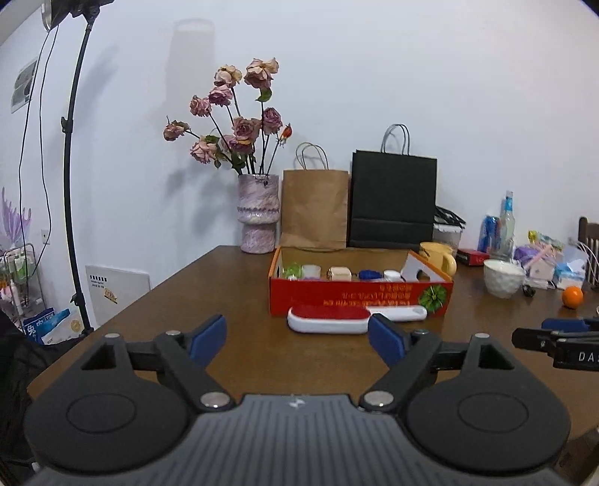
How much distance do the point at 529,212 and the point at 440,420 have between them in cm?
118.1

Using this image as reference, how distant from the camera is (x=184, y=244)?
3.290ft

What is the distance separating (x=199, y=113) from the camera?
70.9cm

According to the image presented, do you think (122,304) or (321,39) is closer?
(321,39)

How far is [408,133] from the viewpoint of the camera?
81.8cm

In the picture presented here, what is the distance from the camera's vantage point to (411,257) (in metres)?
0.65

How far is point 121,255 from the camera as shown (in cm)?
105.0

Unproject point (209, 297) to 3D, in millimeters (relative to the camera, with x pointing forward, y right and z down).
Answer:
(529, -174, 94)

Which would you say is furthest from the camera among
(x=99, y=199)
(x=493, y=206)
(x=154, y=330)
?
(x=99, y=199)

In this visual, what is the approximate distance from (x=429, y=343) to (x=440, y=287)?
417 millimetres

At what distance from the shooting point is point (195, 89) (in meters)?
0.86

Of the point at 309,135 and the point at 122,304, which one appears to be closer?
the point at 309,135

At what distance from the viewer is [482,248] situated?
849mm

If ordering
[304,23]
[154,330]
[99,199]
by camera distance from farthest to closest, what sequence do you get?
[99,199], [304,23], [154,330]

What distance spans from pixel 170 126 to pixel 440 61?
94.0 cm

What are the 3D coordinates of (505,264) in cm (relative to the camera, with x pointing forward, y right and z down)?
(59.0, 54.6, 3.9)

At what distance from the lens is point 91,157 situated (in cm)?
95.8

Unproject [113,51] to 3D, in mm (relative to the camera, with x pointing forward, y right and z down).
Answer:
(827, -852, -919)

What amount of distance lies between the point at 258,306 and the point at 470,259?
69.5 cm

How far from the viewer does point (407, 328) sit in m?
0.43

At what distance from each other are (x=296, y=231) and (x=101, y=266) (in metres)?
0.94

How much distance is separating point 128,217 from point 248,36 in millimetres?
852
